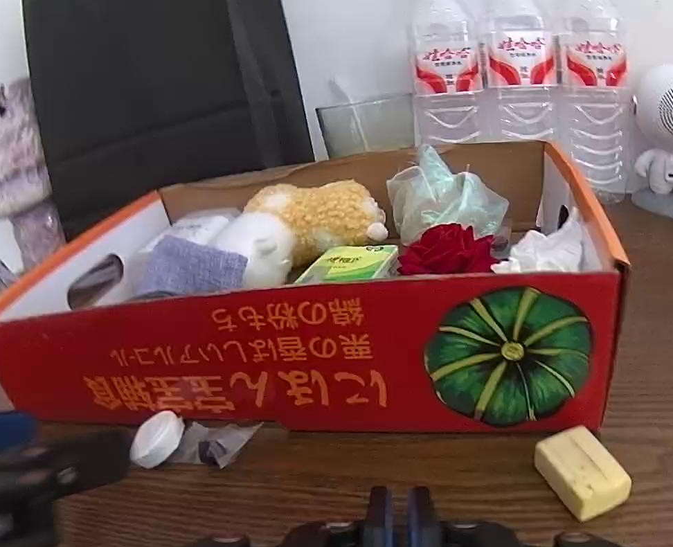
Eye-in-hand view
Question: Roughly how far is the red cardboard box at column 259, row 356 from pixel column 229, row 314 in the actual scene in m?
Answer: 0.021

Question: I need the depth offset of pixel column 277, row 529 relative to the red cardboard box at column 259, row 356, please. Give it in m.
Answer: -0.030

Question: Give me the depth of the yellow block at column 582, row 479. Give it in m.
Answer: 0.142

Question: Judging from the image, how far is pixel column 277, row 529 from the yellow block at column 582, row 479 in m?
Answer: 0.107

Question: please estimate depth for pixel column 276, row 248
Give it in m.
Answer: 0.327

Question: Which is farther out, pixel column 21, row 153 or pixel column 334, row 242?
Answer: pixel column 21, row 153

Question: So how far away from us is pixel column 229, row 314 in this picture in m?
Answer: 0.189

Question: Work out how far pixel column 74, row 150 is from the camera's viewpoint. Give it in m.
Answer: 0.462

